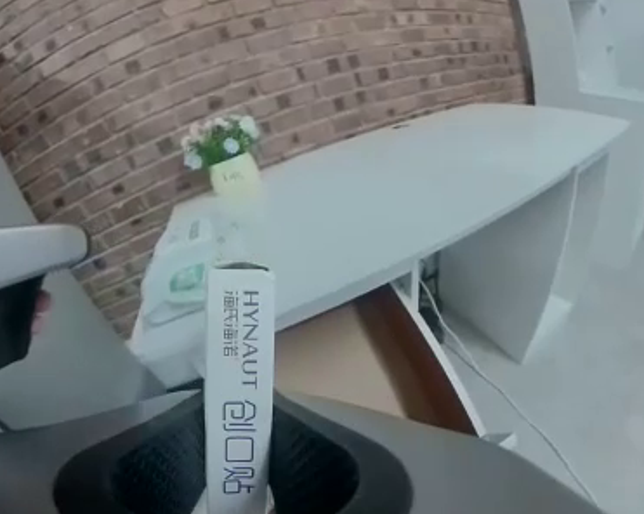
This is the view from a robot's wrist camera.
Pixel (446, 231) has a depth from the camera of 0.280 meters.
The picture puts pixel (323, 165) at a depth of 0.606 meters.
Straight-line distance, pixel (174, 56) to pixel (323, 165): 0.490 meters.
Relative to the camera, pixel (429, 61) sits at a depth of 0.843 meters.
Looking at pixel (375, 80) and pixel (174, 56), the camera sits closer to pixel (174, 56).
